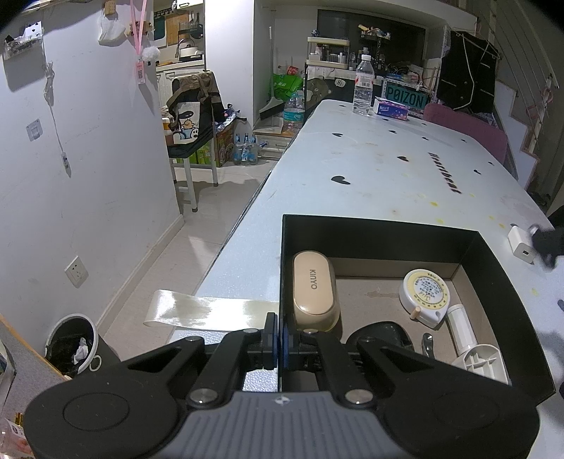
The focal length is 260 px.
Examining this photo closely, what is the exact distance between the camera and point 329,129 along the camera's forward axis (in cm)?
60.7

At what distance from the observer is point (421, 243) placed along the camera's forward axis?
0.218 meters

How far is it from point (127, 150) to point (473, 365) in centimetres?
119.7

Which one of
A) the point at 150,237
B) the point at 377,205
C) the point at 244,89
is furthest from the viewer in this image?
the point at 244,89

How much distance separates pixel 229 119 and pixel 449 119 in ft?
5.380

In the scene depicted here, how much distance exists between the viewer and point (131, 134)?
0.881m

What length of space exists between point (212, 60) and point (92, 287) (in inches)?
73.96

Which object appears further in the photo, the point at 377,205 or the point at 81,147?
the point at 81,147

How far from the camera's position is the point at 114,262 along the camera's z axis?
0.966 meters

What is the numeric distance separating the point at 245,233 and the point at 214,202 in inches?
57.73

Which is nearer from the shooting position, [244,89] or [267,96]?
[244,89]

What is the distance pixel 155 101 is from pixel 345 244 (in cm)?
118.5

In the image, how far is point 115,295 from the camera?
3.251 ft

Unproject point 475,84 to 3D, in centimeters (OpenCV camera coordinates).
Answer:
(135.5, -120.1, 114.7)

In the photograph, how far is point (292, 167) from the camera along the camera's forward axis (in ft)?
1.393

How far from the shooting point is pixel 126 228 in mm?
1000

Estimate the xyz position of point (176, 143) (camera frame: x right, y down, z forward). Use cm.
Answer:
(-55.2, -59.9, 121.8)

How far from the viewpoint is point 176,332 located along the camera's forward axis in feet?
0.641

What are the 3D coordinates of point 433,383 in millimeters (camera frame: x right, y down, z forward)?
(42, 34, 57)

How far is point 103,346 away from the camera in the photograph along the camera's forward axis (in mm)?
716

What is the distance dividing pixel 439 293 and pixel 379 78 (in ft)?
6.330

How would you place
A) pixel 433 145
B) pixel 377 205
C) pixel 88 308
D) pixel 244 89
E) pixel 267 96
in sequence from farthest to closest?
pixel 267 96 > pixel 244 89 > pixel 88 308 > pixel 433 145 > pixel 377 205

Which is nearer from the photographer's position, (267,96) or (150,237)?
(150,237)
